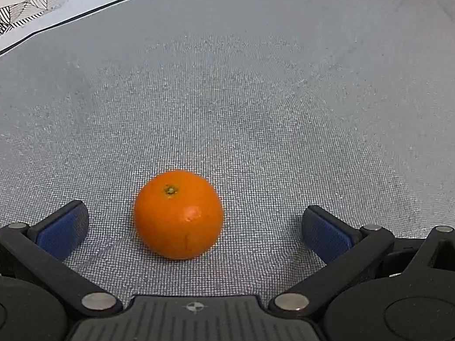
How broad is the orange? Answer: That'd be about 3.4 centimetres.
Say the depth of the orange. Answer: Approximately 11.9 centimetres.
